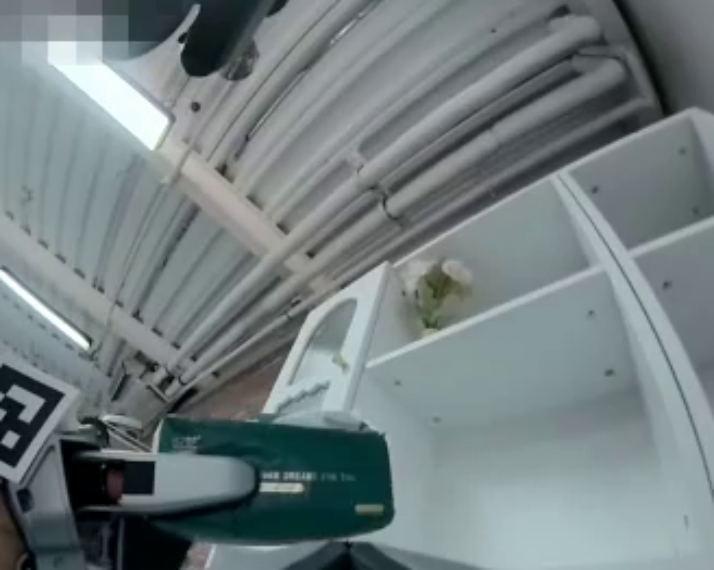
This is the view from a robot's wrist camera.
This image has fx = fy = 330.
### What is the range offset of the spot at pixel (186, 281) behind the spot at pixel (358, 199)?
It's 3.5 feet deeper.

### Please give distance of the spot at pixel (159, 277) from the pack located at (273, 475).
Estimated: 9.7 feet.

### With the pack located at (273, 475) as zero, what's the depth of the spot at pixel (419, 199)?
The spot at pixel (419, 199) sits 3.9 feet further back.

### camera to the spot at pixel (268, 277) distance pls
Its depth is about 6.0 feet.

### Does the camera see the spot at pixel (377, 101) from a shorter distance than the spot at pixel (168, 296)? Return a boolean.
true

